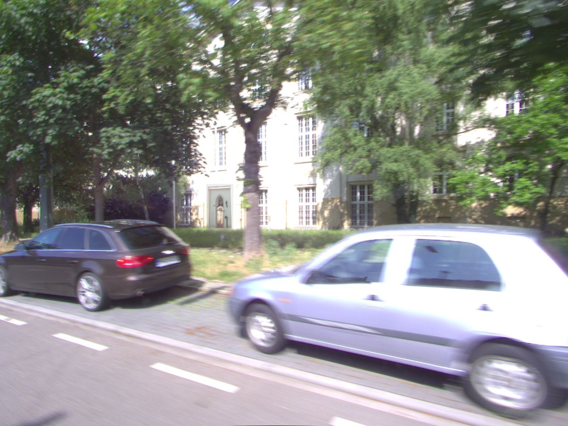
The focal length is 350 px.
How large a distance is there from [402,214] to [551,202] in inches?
281

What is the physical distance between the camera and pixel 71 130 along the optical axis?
9.30 meters

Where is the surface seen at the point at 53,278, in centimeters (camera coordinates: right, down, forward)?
(-404, 110, 596)

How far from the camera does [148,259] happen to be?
5.70m

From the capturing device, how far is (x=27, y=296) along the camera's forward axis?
268 inches

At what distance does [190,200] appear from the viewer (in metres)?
33.9

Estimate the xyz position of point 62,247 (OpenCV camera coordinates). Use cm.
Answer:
(-404, 61, 622)

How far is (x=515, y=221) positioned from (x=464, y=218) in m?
2.73

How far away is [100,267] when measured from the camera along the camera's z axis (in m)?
5.53

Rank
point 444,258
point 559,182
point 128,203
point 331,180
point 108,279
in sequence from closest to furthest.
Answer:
point 444,258 → point 108,279 → point 559,182 → point 331,180 → point 128,203

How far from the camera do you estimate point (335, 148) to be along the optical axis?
2192cm

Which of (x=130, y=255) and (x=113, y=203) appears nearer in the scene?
(x=130, y=255)

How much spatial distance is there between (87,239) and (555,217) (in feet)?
79.1

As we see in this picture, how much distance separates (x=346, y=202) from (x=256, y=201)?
17351 mm

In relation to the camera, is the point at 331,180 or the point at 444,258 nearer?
the point at 444,258

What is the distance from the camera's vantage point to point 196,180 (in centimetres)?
3274

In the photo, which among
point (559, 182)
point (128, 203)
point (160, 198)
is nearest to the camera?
point (559, 182)

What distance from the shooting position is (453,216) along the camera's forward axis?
23268mm

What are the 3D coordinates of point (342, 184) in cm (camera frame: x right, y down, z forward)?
(422, -200, 2568)

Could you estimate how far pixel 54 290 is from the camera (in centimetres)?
619

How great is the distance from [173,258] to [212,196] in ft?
86.9

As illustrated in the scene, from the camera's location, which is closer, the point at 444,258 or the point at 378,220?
the point at 444,258

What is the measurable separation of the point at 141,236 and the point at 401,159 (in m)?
13.4
